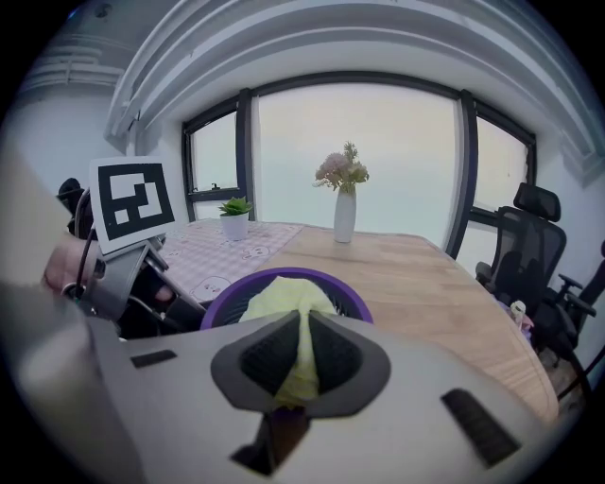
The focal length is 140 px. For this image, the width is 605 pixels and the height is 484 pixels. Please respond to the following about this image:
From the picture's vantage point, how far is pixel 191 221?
4.836ft

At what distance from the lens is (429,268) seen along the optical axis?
0.324m

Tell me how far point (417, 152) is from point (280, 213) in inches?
45.40

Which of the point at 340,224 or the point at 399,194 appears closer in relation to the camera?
the point at 340,224

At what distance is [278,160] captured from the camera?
3.449 ft

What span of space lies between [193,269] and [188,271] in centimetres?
1.3

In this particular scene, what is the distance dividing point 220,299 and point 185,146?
201.2cm

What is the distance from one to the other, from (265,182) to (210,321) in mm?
1233

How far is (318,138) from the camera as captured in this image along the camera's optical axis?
902 millimetres

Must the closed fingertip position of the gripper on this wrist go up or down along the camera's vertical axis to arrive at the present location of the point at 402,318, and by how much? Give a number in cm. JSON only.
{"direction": "down", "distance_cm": 7.5}

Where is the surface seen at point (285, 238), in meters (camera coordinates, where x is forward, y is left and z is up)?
(0.532, 0.073, 0.011)

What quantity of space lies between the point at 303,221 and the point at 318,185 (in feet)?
2.186

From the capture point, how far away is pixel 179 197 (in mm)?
1282

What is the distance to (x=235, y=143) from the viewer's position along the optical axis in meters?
0.975

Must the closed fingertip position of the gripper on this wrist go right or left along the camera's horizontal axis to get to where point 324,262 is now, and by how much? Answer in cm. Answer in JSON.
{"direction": "right", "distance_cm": 5.9}

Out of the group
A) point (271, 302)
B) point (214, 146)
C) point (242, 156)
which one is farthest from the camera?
point (214, 146)

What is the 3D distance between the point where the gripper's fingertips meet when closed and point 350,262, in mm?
295

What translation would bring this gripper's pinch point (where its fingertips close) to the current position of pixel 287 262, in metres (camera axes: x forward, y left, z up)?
(0.266, 0.039, -0.002)

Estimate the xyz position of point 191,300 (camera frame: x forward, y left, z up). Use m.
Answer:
(0.108, 0.107, -0.055)

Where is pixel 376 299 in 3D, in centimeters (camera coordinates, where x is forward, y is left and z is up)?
(24.2, -13.5, -10.9)

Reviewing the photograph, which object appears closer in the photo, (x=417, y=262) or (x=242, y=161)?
(x=417, y=262)

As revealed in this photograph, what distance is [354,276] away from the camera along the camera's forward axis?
312 millimetres

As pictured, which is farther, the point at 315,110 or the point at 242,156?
the point at 242,156

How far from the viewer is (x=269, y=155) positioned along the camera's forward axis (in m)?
1.056

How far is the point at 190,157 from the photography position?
1.234 metres

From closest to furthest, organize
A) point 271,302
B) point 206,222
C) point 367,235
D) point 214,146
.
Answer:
1. point 271,302
2. point 367,235
3. point 206,222
4. point 214,146

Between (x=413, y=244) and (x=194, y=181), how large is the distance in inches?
81.59
